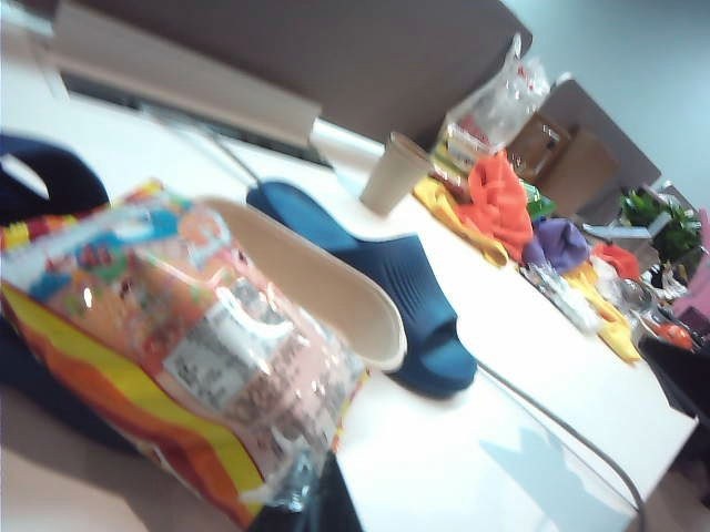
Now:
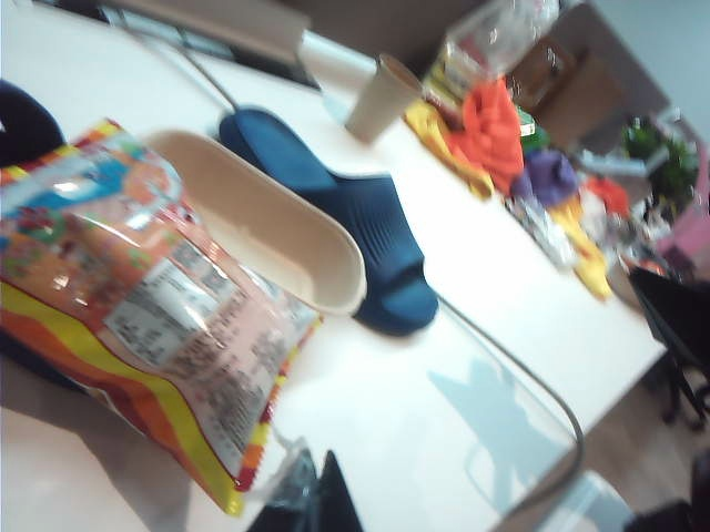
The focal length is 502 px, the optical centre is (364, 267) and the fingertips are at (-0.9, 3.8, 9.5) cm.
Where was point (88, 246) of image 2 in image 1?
[148, 283]
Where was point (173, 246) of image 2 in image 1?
[232, 284]
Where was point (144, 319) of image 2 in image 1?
[206, 359]
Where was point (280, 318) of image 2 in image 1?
[336, 361]
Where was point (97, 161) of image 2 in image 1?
[149, 209]
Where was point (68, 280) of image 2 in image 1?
[127, 321]
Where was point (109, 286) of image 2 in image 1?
[168, 325]
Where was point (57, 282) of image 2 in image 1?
[116, 322]
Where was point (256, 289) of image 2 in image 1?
[312, 330]
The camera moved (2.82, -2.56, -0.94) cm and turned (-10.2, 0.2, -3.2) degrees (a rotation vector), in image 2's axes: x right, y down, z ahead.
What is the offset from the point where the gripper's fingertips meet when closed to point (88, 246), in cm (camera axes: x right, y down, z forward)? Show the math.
Match in image 1: (148, 283)
Lens distortion: small
With the camera's turn undone = (148, 283) rotated by (10.2, -0.2, 3.2) degrees = (145, 181)
Disparity in y = 181 - 246 = -65 px
Pixels from centre = 181 - 267 = -86 px
Depth = (focal length × move down - pixels from centre × move ahead) / disparity = (502 × (-2.56) - (-86) × (-0.94)) / (-65) = (-1285.12 - 80.84) / (-65) = -1365.96 / (-65) = 21.0 cm
Right of the camera = (x - centre x) × depth / focal length = (88 - 364) × 21.0 / 502 = -11.5 cm
Down from the camera = (y - centre y) × depth / focal length = (246 - 267) × 21.0 / 502 = -0.9 cm
From the fingertips = (right, down, depth) - fingertips = (-11.5, -0.9, 21.0) - (-0.9, 3.8, 9.5) = (-10.6, -4.7, 11.5) cm
If I closed now, would that point be between the fingertips? no
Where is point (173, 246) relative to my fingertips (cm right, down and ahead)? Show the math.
Match in image 1: (232, 284)
Lens distortion: small
With the camera's turn undone = (232, 284) rotated by (10.2, -0.2, 3.2) degrees = (230, 187)
Disparity in y = 187 - 246 = -59 px
Pixels from centre = 187 - 267 = -80 px
Depth = (focal length × move down - pixels from centre × move ahead) / disparity = (502 × (-2.56) - (-80) × (-0.94)) / (-59) = (-1285.12 - 75.2) / (-59) = -1360.32 / (-59) = 23.1 cm
Right of the camera = (x - centre x) × depth / focal length = (173 - 364) × 23.1 / 502 = -8.8 cm
Down from the camera = (y - centre y) × depth / focal length = (246 - 267) × 23.1 / 502 = -1.0 cm
From the fingertips = (right, down, depth) - fingertips = (-8.8, -1.0, 23.1) - (-0.9, 3.8, 9.5) = (-7.9, -4.8, 13.6) cm
If I closed now, would that point be between the fingertips? no
